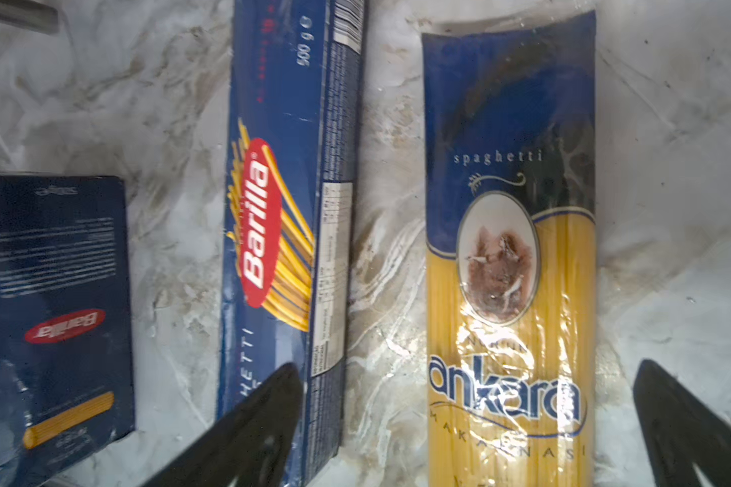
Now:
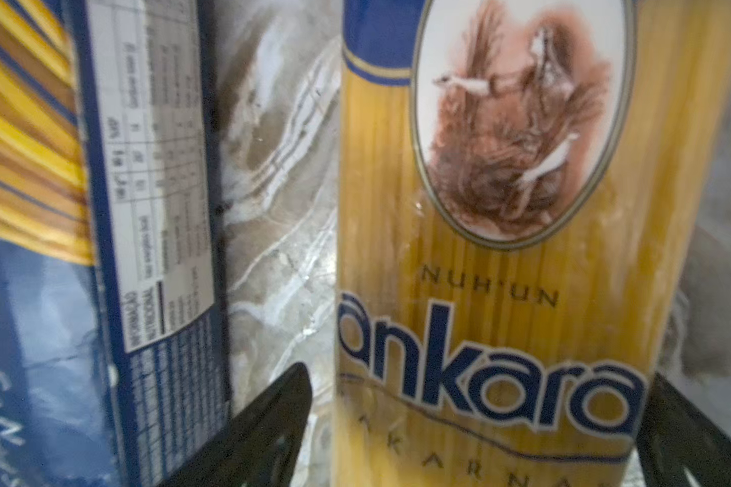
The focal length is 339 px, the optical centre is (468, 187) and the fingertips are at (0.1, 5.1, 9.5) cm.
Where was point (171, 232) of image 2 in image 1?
[333, 316]
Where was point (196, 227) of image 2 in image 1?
[341, 313]
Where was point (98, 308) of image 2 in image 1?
[305, 352]
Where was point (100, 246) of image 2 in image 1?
[310, 323]
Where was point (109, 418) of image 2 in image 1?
[301, 410]
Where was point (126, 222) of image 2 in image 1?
[319, 312]
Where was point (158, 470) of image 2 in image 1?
[313, 449]
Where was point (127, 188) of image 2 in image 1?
[322, 296]
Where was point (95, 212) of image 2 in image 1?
[311, 308]
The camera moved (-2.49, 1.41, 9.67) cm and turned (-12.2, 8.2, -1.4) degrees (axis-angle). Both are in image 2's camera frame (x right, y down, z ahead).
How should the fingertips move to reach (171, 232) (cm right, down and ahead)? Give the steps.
In image 1: (333, 316)
Lens distortion: small
Without the rotation = (333, 316) rotated by (12.2, -8.2, 1.4) degrees = (280, 240)
Parallax in x = 280 - 171 = 109 px
Pixels from centre = 280 - 468 = -188 px
Depth = (focal length × move right - pixels from centre × move ahead) / parallax = (339 × (-2.49) - (-188) × 9.67) / 109 = (-844.11 - (-1817.96)) / 109 = 973.85 / 109 = 8.9 cm
Right of the camera = (x - centre x) × depth / focal length = (171 - 468) × 8.9 / 339 = -7.8 cm
Down from the camera = (y - centre y) × depth / focal length = (232 - 187) × 8.9 / 339 = 1.2 cm
Offset = (right, down, depth) - fingertips = (-7.8, 1.2, 8.9) - (0.1, 5.1, 9.5) = (-7.9, -3.9, -0.6) cm
Would the fingertips close on that exact spot? no
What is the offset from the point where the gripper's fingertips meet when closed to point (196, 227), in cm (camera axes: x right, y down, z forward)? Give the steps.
In image 1: (341, 313)
Lens distortion: small
Without the rotation = (341, 313) rotated by (12.2, -8.2, 1.4) degrees = (289, 237)
Parallax in x = 289 - 196 = 93 px
Pixels from centre = 289 - 468 = -179 px
Depth = (focal length × move right - pixels from centre × move ahead) / parallax = (339 × (-2.49) - (-179) × 9.67) / 93 = (-844.11 - (-1730.93)) / 93 = 886.82 / 93 = 9.5 cm
Right of the camera = (x - centre x) × depth / focal length = (196 - 468) × 9.5 / 339 = -7.6 cm
Down from the camera = (y - centre y) × depth / focal length = (227 - 187) × 9.5 / 339 = 1.1 cm
Offset = (right, down, depth) - fingertips = (-7.6, 1.1, 9.5) - (0.1, 5.1, 9.5) = (-7.7, -4.0, 0.0) cm
Would the fingertips close on that exact spot? no
